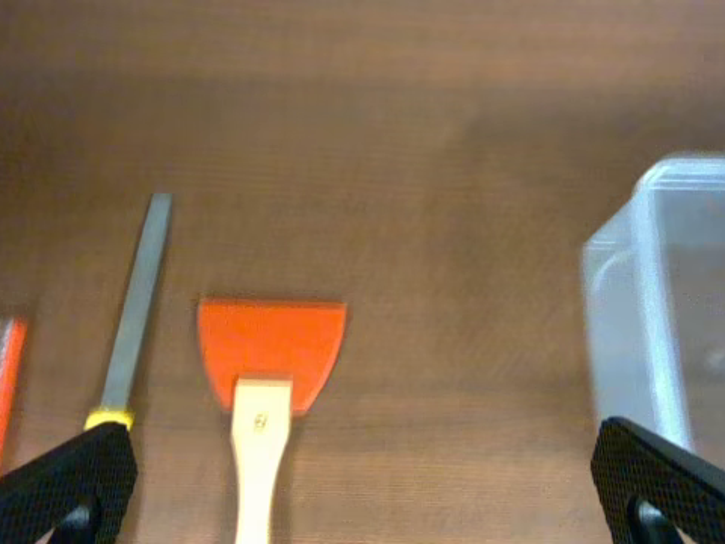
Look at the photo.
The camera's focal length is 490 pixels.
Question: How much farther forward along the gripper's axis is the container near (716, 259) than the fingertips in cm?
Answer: 24

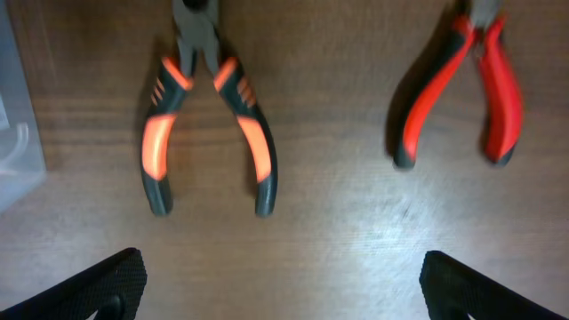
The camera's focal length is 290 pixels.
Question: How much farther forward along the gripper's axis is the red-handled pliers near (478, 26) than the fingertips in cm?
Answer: 9

